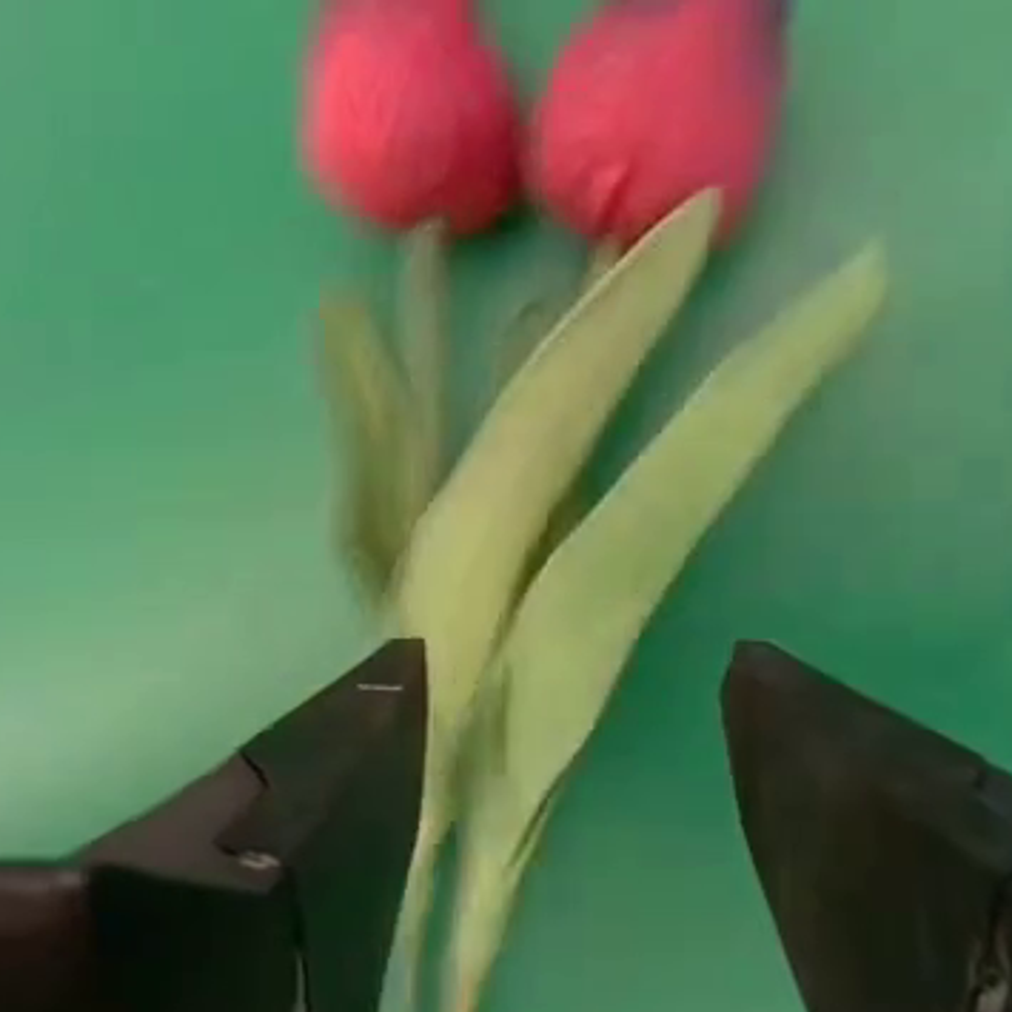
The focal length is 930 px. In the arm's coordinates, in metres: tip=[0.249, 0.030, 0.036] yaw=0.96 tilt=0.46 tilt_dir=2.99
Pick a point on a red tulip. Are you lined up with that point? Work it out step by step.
Red tulip: at (409, 86)
Spot straight below the gripper: (580, 656)
Error right in the image: about -0.023 m
Error up in the image: about 0.087 m
Image right, in the arm's axes = (cos(yaw), sin(yaw)) = (cos(0.96), sin(0.96)) = (0.574, 0.819)
Image up, in the arm's axes = (-sin(yaw), cos(yaw)) = (-0.819, 0.574)
Move = error right * image right + error up * image up = -0.023 * (0.574, 0.819) + 0.087 * (-0.819, 0.574) = (-0.084, 0.031) m
Goal = tip + move = (0.249, 0.030) + (-0.084, 0.031) = (0.165, 0.061) m
Length of the move = sqrt((-0.084)^2 + 0.031^2) = 0.090 m
Lined up (within 0.02 m)? 0.090 >= 0.02, so no
